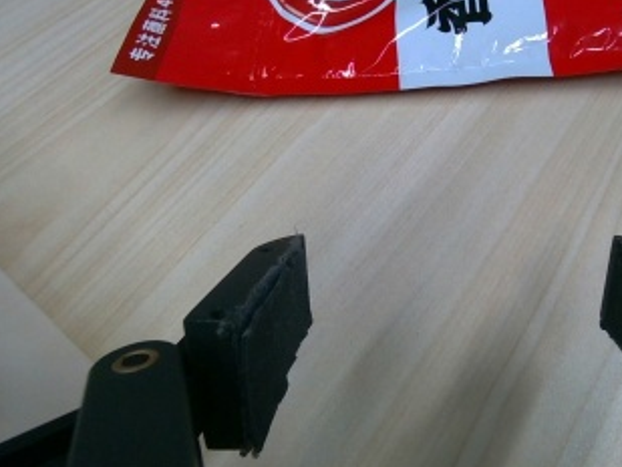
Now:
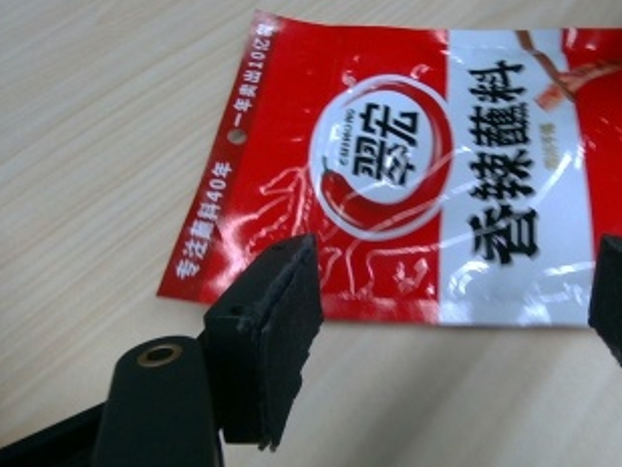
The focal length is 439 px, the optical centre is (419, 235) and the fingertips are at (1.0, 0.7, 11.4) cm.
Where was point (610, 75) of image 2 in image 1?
out of view
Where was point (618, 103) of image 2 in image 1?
out of view
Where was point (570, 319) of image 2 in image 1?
[529, 72]
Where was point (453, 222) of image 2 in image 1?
[407, 5]
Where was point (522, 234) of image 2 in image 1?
[475, 3]
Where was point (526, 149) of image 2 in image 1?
out of view
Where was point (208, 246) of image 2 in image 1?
[162, 39]
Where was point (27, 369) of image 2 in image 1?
out of view
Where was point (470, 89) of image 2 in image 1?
out of view
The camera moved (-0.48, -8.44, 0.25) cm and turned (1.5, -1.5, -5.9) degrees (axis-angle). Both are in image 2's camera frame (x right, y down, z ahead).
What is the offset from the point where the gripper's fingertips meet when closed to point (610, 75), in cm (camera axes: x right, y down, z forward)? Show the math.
Same point in image 1: out of view, so can't triangulate
Depth ≈ 20.9 cm
Right of the camera = (x - centre x) × depth / focal length = (610 - 419) × 20.9 / 439 = 9.1 cm
Down from the camera = (y - centre y) × depth / focal length = (75 - 235) × 20.9 / 439 = -7.6 cm
From the fingertips = (right, down, depth) - fingertips = (9.1, -7.6, 20.9) - (1.0, 0.7, 11.4) = (8.1, -8.3, 9.5) cm
If I closed now, would that point be between the fingertips? no
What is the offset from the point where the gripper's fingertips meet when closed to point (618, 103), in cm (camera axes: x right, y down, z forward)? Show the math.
Same point in image 1: out of view, so can't triangulate
Depth ≈ 20.0 cm
Right of the camera ≈ 9.2 cm
Down from the camera ≈ -6.1 cm
From the fingertips = (right, down, depth) - fingertips = (9.2, -6.1, 20.0) - (1.0, 0.7, 11.4) = (8.2, -6.8, 8.6) cm
If I closed now, would that point be between the fingertips? no
